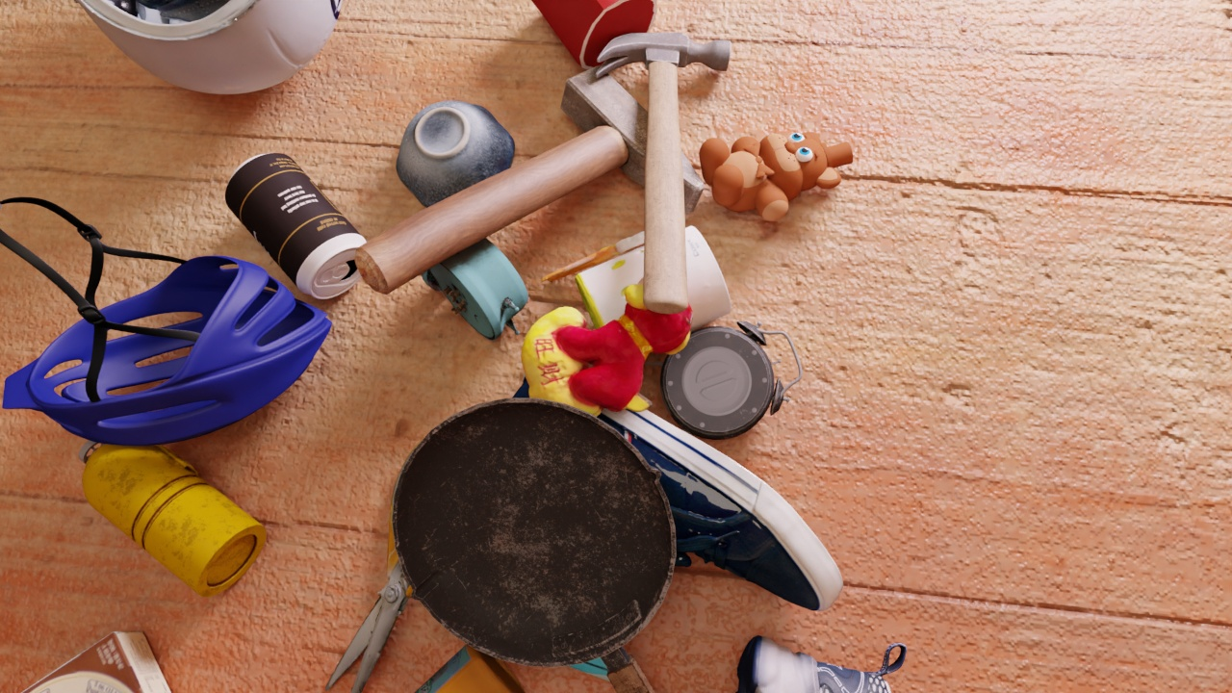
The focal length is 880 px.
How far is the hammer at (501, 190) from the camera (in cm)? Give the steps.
Edge pixels: (362, 274), (625, 89)
True size across the view ≈ 26.2 cm
Apparent size = √((625 − 362)² + (274 − 89)²) = 322 px
Distance from the camera = focal length × true size / apparent size = 880 × 26.2 / 322 = 71.6 cm
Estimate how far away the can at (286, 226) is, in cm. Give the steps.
Edge pixels: (241, 163), (353, 286)
True size across the view ≈ 14.7 cm
Apparent size = √((353 − 241)² + (286 − 163)²) = 166 px
Distance from the camera = focal length × true size / apparent size = 880 × 14.7 / 166 = 77.9 cm
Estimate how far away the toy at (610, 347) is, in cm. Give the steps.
Edge pixels: (523, 346), (686, 345)
True size across the view ≈ 12.0 cm
Apparent size = √((686 − 523)² + (346 − 345)²) = 163 px
Distance from the camera = focal length × true size / apparent size = 880 × 12.0 / 163 = 64.8 cm
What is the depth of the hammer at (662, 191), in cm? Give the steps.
Edge pixels: (692, 40), (646, 306)
True size across the view ≈ 21.8 cm
Apparent size = √((692 − 646)² + (306 − 40)²) = 270 px
Distance from the camera = focal length × true size / apparent size = 880 × 21.8 / 270 = 71.1 cm
